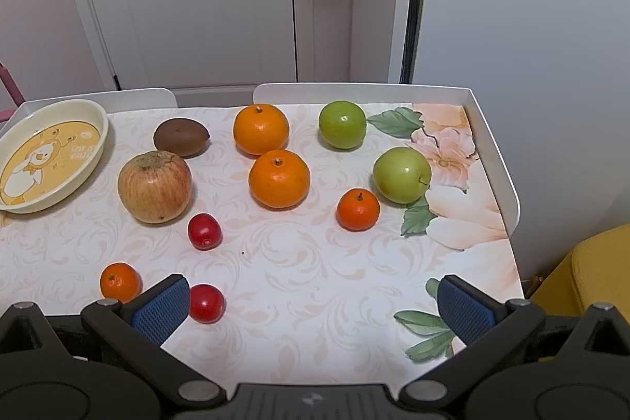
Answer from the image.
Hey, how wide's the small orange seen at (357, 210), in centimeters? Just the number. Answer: 3.9
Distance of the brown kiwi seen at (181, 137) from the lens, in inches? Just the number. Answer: 16.0
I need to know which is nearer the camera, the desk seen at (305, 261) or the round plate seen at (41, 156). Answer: desk
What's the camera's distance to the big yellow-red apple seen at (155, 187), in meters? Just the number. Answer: 0.320
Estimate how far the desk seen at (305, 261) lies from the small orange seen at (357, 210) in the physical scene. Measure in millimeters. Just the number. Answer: 64
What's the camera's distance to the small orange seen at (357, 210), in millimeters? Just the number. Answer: 340
